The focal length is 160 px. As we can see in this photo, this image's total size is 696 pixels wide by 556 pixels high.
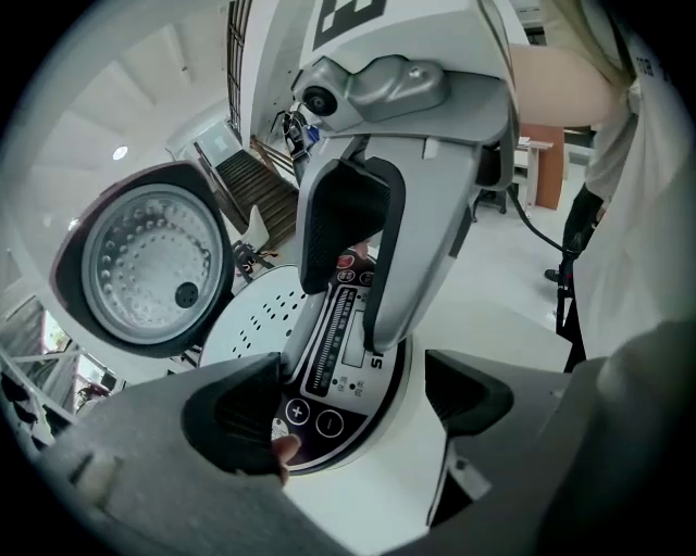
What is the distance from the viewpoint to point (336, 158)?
3.86 inches

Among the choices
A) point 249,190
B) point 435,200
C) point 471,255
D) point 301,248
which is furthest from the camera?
point 249,190

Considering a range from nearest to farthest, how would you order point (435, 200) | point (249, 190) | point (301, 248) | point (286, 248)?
point (435, 200), point (301, 248), point (286, 248), point (249, 190)

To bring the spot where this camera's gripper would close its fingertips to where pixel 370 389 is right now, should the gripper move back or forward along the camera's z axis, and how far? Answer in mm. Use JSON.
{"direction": "back", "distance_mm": 28}

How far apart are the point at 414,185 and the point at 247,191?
14.297 ft

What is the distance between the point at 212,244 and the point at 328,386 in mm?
340

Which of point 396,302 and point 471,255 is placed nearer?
point 396,302

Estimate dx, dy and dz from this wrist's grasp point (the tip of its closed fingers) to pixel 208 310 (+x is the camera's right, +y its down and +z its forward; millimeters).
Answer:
(-282, 17, 144)

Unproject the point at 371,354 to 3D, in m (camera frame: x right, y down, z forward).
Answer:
(0.013, 0.051, 0.095)

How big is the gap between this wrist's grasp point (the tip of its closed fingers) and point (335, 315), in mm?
30

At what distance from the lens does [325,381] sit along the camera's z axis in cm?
8.7

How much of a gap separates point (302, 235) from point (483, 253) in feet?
4.908

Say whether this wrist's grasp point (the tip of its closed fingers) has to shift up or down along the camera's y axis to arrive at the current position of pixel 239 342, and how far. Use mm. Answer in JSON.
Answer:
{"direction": "down", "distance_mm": 71}

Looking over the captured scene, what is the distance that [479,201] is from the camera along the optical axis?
5.174 feet

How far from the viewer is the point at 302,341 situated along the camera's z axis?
0.106 meters

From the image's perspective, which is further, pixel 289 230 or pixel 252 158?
pixel 252 158

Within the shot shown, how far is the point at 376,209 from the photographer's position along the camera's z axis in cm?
13.4

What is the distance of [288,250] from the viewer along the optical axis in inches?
96.05

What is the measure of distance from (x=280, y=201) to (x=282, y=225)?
0.615m

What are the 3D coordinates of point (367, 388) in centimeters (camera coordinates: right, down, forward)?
(1.0, 6.6, 8.2)

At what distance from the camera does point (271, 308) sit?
27.8 cm

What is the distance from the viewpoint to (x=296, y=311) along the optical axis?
0.797 feet

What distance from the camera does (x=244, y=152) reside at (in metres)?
3.700

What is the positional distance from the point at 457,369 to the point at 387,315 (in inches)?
1.69

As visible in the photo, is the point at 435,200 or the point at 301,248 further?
the point at 301,248

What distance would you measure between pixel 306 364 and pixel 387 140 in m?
0.138

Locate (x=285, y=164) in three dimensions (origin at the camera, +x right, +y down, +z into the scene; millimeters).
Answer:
(-1261, -2142, 2735)
